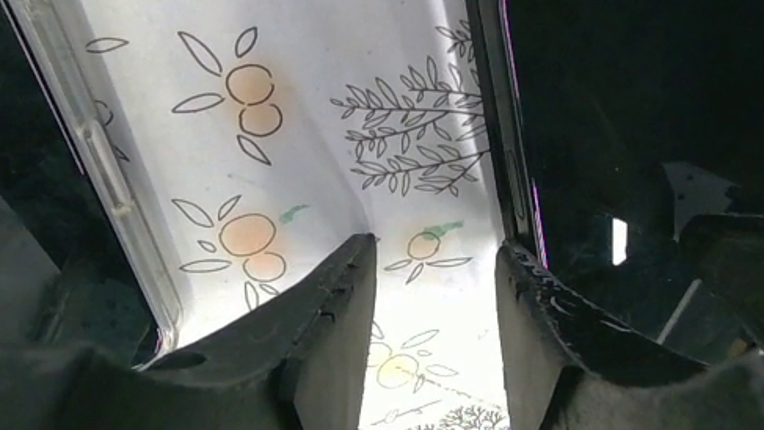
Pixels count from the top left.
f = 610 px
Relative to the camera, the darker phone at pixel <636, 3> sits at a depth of 120 mm.
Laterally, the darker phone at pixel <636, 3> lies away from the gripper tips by 40 mm to the right.
